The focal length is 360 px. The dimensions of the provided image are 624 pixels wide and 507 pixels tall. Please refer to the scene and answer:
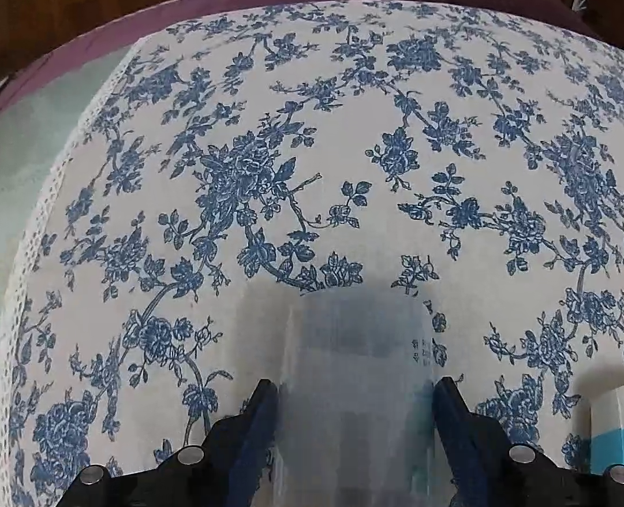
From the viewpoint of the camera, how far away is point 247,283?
178 mm

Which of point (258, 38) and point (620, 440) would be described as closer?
point (620, 440)

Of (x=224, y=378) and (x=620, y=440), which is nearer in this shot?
(x=620, y=440)

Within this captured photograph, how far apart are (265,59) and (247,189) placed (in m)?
0.157

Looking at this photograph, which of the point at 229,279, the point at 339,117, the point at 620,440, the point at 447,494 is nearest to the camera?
the point at 620,440

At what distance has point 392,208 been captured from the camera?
19.0 centimetres

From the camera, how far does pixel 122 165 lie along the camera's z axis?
0.240 m

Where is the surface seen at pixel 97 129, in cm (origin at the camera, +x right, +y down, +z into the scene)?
(-20.3, -12.1, 27.4)

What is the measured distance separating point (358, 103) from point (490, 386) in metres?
0.202

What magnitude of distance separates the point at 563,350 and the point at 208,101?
296 millimetres

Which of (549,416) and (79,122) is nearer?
(549,416)

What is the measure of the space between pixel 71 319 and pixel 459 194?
246 mm

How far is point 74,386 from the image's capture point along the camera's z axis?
0.161 metres

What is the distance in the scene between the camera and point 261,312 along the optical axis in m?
0.170

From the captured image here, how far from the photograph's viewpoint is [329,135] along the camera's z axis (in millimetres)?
223

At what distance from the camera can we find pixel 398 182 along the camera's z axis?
199mm

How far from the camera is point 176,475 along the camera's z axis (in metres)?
0.067

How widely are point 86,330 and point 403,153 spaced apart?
220 millimetres

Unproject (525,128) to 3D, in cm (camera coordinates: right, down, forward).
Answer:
(15.2, -9.8, 21.6)

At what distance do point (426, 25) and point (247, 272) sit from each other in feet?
1.038

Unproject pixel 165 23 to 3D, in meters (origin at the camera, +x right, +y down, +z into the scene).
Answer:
(-0.355, -0.541, 0.649)

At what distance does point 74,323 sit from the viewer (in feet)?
0.592

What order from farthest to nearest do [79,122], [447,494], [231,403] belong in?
[79,122] > [231,403] > [447,494]
